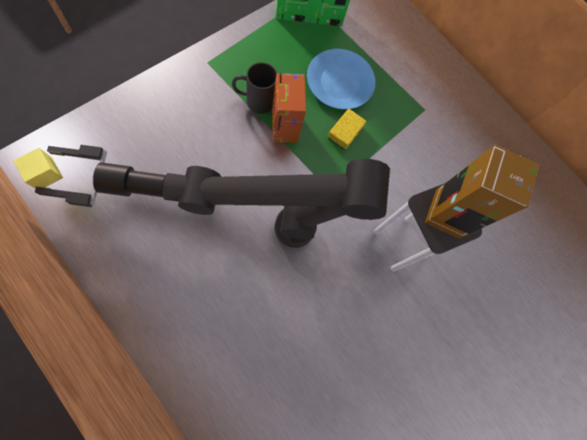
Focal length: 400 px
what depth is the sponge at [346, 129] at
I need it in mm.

1028 millimeters

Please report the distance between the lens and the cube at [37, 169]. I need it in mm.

812 millimeters

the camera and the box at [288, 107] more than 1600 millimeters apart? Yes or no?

No

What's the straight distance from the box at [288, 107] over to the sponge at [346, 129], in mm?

201 millimeters

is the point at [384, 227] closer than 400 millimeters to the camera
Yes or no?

No

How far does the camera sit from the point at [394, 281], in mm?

966 millimeters

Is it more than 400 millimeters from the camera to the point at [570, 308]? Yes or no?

Yes

